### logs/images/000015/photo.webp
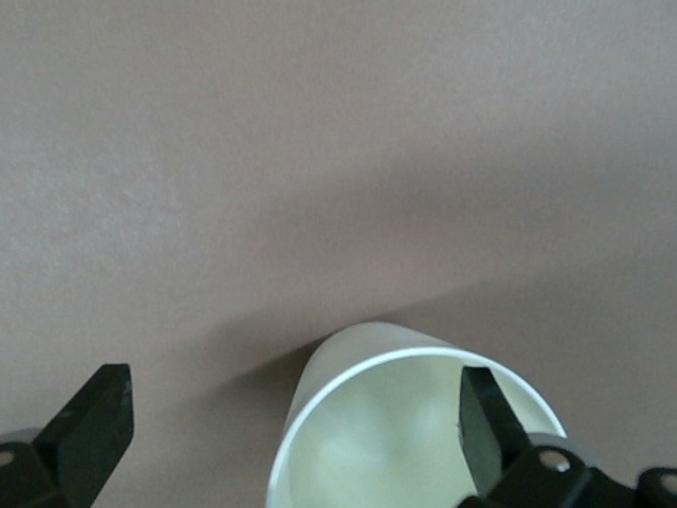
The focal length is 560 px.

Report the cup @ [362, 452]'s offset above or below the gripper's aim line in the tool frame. Shift 0.043 m down to line up.
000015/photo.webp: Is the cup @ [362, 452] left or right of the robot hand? Pretty sure it's right.
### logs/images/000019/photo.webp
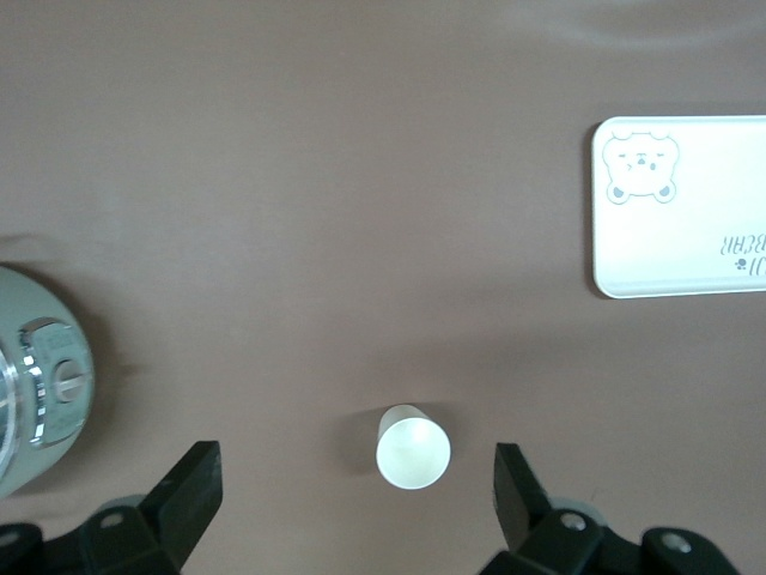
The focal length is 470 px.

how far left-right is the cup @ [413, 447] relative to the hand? Roughly 0.038 m right for the cup @ [413, 447].
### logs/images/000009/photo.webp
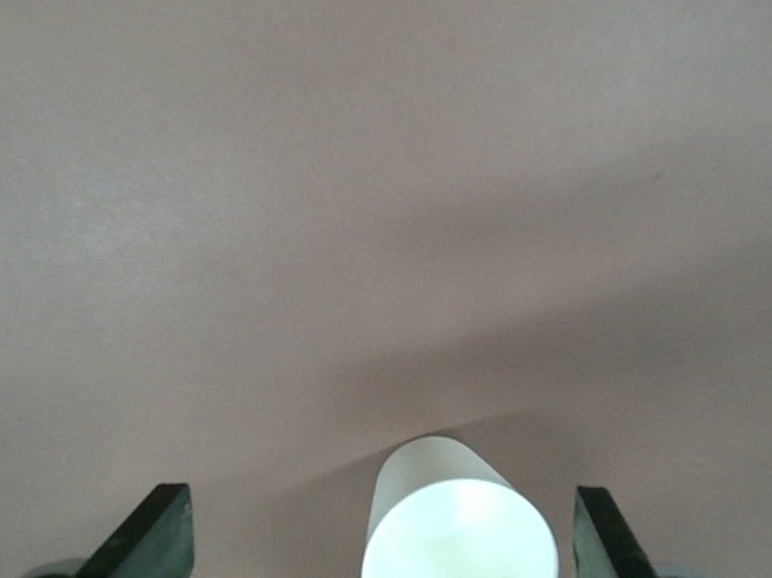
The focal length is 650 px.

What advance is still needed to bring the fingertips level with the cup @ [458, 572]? Roughly 0.084 m.
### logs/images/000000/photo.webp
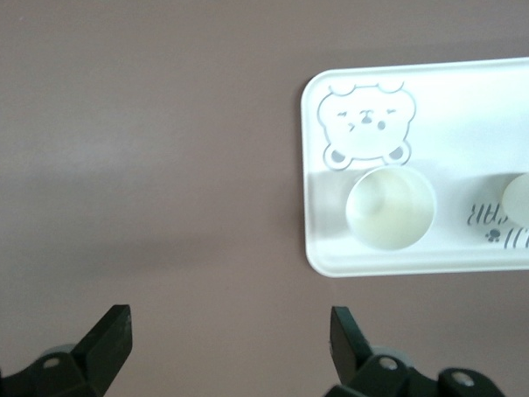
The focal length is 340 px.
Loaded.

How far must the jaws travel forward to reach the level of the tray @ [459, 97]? 0.202 m.
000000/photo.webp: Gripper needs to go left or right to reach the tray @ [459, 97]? The tray @ [459, 97]? right.
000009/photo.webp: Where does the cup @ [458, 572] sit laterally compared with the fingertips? About 0.024 m right.
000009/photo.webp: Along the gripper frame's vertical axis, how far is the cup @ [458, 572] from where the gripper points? Just 0.062 m down.
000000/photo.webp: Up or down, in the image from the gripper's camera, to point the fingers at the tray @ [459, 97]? Up, in the image.
